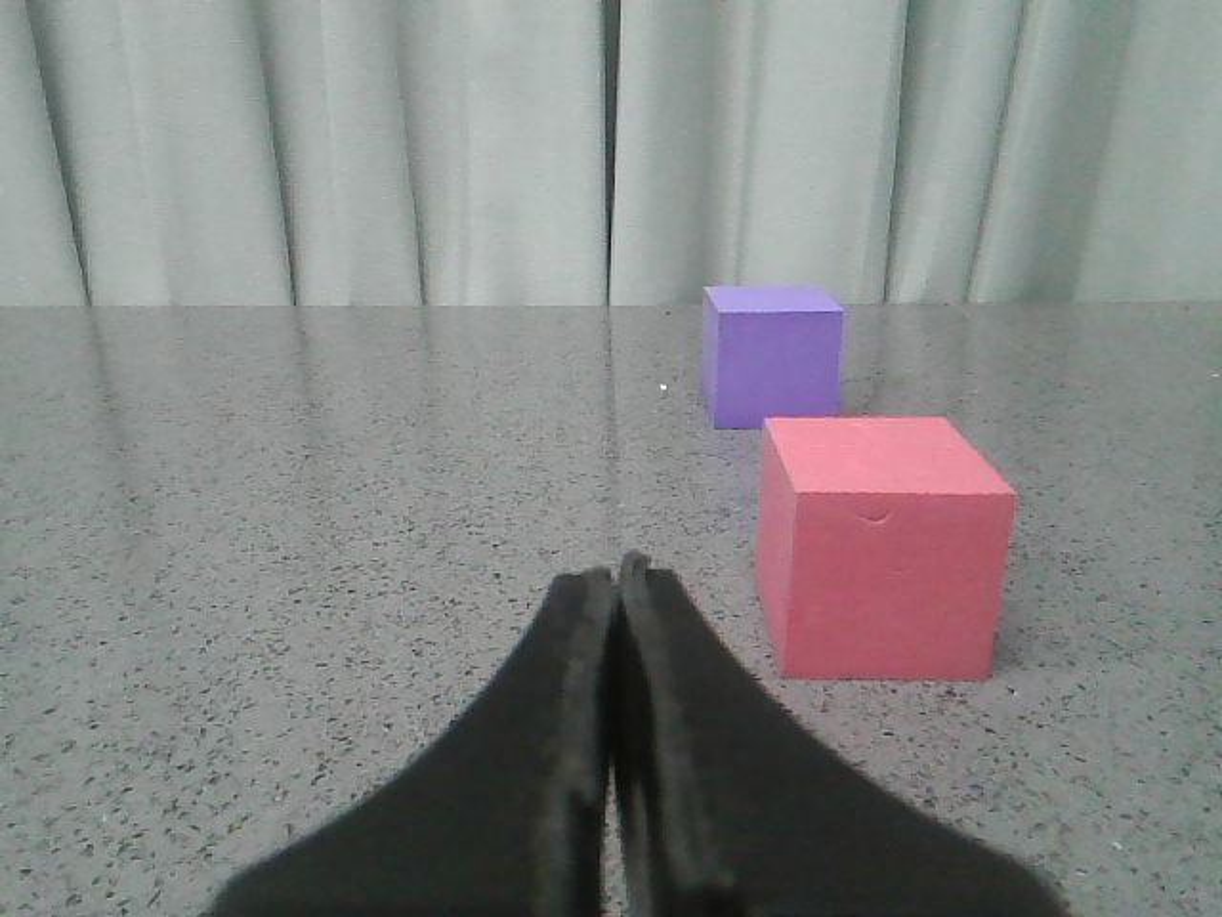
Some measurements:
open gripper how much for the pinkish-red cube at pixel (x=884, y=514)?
3.0 in
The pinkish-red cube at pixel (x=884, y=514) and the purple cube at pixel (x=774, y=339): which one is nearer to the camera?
the pinkish-red cube
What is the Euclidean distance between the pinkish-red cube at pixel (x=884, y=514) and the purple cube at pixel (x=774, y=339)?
8.1 in
